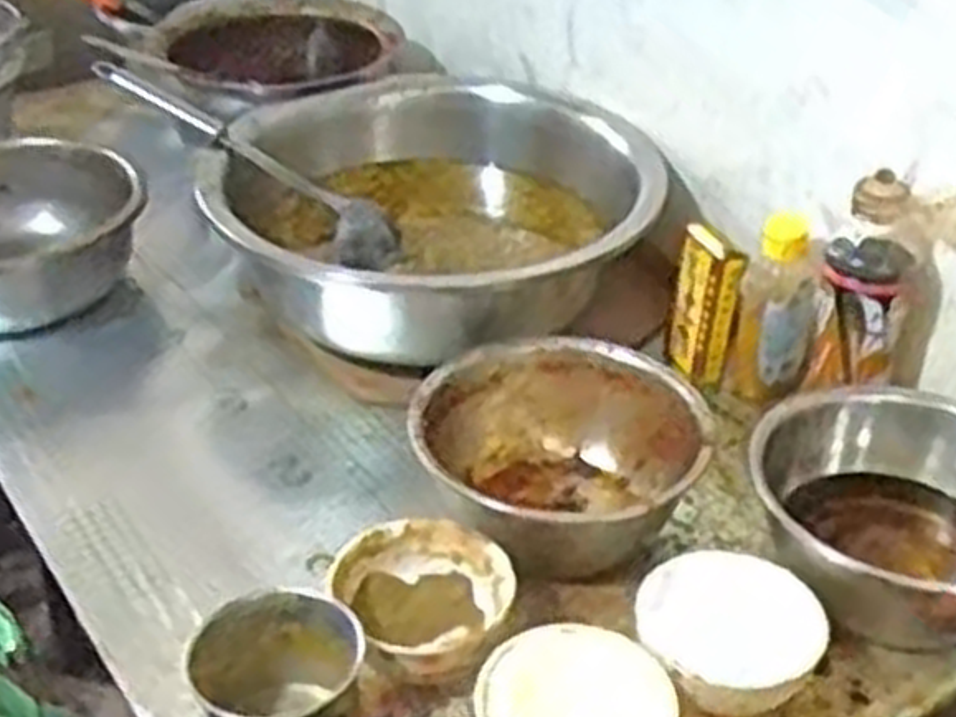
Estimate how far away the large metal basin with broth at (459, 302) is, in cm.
115.5
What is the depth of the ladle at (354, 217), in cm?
115.3
